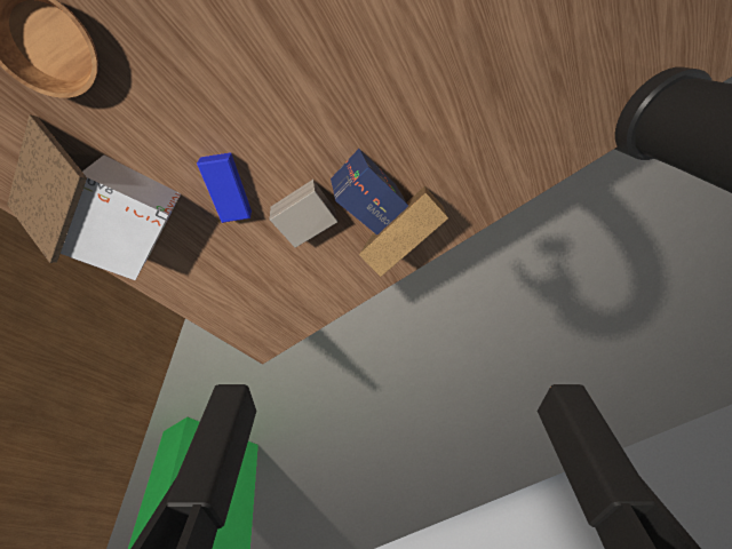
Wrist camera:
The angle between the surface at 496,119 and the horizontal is 0 deg.
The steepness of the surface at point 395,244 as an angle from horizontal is 27 deg.
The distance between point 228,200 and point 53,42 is 159 mm.
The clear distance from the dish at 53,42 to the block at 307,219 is 163 mm.
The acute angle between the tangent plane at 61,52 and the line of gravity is 90 deg.
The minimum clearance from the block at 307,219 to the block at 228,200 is 20 mm.
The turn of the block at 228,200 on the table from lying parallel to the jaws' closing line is 84 deg.
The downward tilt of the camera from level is 51 deg.
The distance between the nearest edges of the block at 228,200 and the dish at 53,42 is 84 mm.
